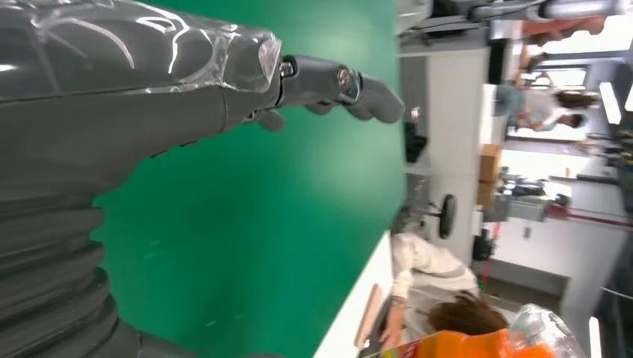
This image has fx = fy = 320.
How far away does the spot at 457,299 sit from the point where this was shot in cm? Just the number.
111.9
